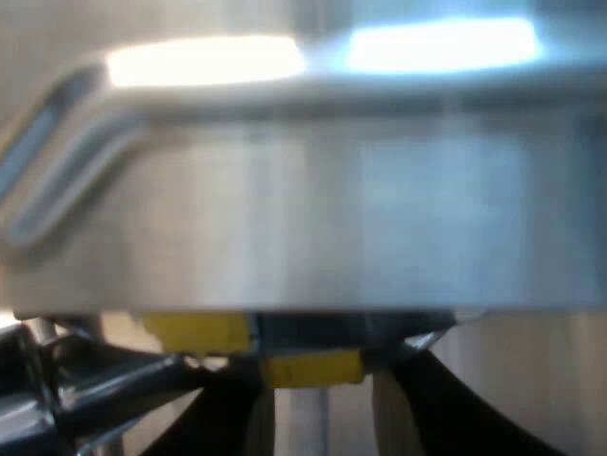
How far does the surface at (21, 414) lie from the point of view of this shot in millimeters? 182
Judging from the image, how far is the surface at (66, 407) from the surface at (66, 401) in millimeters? 2
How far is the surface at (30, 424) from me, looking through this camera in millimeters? 182
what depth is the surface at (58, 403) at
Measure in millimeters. 185
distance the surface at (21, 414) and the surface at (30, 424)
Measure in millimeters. 4
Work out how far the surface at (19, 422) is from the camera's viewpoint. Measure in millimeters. 181
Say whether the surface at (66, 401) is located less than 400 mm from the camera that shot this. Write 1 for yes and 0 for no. 1
